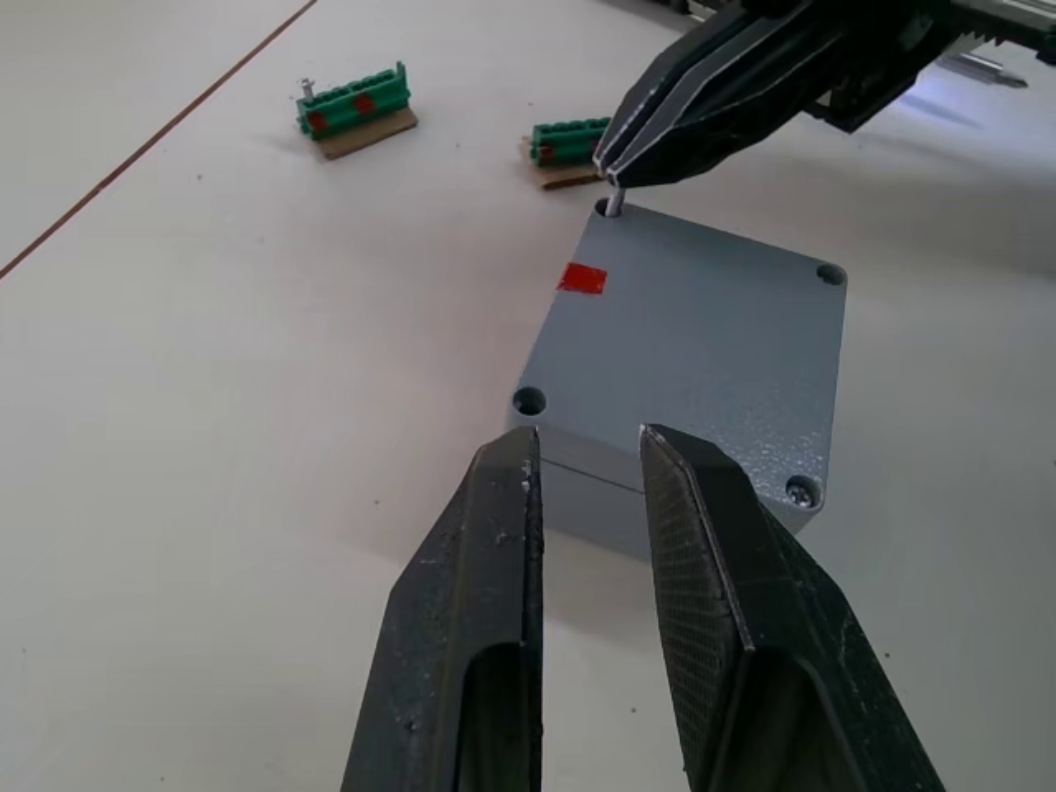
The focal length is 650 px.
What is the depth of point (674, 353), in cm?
16.2
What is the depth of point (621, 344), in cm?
16.1
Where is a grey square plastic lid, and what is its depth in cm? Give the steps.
Location: (710, 337)
Edges: (545, 321), (832, 405)
Apparent size = √((832 - 545)² + (405 - 321)²) = 299 px
True size ≈ 7.2 cm
Distance = focal length · true size / apparent size = 650 · 7.2 / 299 = 15.7 cm
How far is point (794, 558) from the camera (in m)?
0.067
